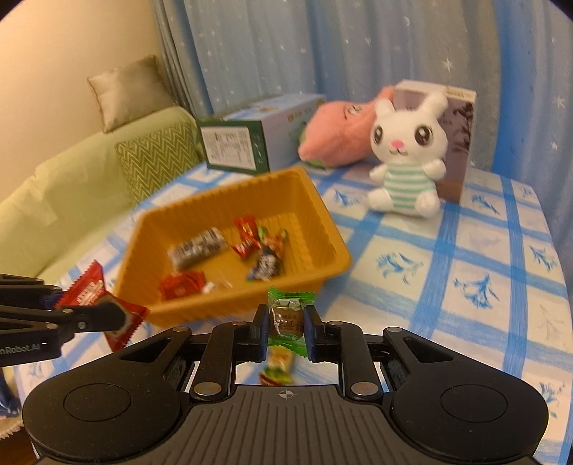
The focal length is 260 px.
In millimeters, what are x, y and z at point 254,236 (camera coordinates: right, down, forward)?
(-45, -15, 377)

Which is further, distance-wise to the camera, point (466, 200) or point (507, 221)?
point (466, 200)

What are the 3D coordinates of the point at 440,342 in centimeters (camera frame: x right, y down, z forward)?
(15.8, 9.7, 23.0)

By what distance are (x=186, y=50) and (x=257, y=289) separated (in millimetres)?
1413

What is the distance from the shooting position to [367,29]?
491mm

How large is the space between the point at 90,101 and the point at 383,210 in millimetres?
1594

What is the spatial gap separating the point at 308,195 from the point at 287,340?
0.24 m

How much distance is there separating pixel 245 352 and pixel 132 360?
1.54 inches

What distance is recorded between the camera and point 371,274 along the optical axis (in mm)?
313

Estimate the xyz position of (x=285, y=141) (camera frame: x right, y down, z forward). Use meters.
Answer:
(-0.002, -0.221, 0.530)

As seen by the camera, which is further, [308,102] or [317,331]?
[308,102]

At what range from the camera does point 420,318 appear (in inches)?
10.06

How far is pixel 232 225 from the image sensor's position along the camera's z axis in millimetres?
417

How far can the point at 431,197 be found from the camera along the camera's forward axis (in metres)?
0.32

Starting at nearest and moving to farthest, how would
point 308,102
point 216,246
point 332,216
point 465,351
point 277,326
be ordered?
1. point 277,326
2. point 465,351
3. point 216,246
4. point 332,216
5. point 308,102

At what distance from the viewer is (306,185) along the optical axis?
0.35 metres

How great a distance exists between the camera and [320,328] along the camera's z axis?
0.10m

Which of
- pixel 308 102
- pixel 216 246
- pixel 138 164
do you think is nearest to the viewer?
pixel 216 246

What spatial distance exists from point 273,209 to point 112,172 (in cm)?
112.9

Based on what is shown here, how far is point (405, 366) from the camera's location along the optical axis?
0.214 feet

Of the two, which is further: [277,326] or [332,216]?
[332,216]

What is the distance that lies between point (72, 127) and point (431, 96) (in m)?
1.60

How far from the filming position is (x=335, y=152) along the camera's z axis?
47.5 centimetres
